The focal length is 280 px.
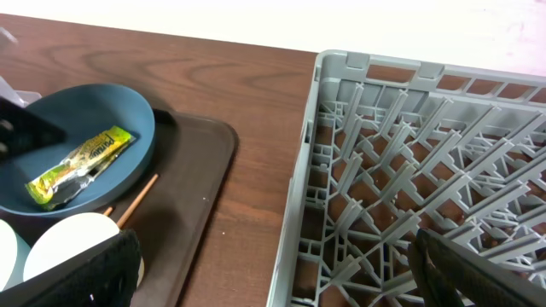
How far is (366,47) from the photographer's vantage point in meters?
0.498

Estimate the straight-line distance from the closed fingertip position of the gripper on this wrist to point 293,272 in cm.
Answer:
16.4

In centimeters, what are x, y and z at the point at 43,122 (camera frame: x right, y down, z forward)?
(-25.7, -3.4, 30.9)

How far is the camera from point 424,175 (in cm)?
36.6

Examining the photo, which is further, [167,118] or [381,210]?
[167,118]

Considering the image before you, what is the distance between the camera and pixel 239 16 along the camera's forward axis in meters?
0.501

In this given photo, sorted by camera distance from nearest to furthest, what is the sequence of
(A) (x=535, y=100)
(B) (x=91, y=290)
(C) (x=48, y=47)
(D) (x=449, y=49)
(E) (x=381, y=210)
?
(B) (x=91, y=290) → (E) (x=381, y=210) → (A) (x=535, y=100) → (D) (x=449, y=49) → (C) (x=48, y=47)

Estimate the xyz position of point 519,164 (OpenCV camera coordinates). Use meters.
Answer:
(0.331, 0.016, 0.364)

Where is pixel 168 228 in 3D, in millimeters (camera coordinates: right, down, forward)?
(-123, 93, 333)

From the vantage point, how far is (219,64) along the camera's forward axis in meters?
0.506

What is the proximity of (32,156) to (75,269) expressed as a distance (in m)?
0.419

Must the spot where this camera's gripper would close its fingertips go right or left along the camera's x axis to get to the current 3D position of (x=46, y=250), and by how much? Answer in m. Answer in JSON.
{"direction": "left", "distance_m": 0.191}

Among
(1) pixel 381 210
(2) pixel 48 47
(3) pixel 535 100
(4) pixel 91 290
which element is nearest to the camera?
(4) pixel 91 290

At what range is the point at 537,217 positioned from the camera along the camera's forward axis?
0.295 m

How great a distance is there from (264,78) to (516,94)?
0.372 meters

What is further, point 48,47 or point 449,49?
point 48,47

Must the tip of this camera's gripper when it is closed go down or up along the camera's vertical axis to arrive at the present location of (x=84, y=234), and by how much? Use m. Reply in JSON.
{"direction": "down", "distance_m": 0.038}

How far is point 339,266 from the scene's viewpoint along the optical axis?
0.278 m

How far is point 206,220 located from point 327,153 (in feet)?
0.604

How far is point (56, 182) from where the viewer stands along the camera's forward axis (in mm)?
340

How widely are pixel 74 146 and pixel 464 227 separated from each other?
489 millimetres

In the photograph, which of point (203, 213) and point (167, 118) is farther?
point (167, 118)

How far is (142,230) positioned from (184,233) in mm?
51

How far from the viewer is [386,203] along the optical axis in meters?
0.340

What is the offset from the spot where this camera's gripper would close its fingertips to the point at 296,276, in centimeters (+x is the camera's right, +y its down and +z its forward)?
(2.8, 9.9, 20.1)

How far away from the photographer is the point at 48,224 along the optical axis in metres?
0.333

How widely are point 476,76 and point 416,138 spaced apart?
10.4cm
